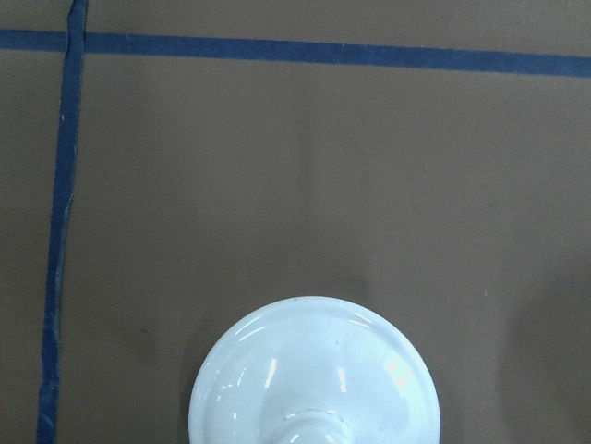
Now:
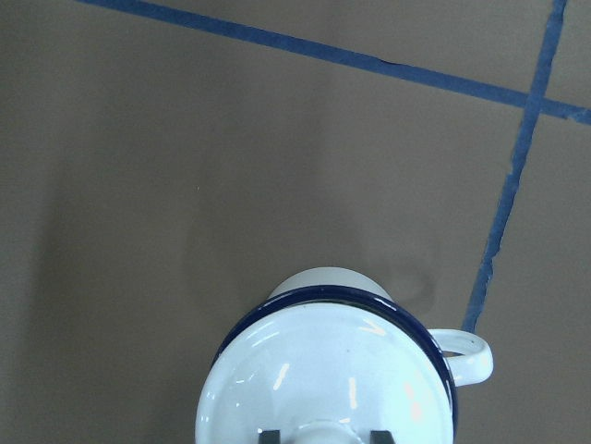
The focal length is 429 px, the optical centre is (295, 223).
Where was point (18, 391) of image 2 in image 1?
out of view
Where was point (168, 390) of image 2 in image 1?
out of view
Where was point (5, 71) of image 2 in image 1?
[163, 179]
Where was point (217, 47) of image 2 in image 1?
[477, 89]
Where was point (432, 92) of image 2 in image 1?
out of view
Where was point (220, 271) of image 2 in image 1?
[544, 409]
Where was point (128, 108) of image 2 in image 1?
[362, 198]
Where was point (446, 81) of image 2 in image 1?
out of view
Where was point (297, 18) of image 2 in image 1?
[583, 30]
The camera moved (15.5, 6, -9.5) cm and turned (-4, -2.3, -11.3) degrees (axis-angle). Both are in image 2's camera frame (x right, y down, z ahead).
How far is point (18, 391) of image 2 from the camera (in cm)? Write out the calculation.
Same point in image 1: out of view, so can't triangulate
Depth: about 30.6 cm
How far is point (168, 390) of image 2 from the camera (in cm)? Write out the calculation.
Same point in image 1: out of view, so can't triangulate
Depth: about 29.8 cm
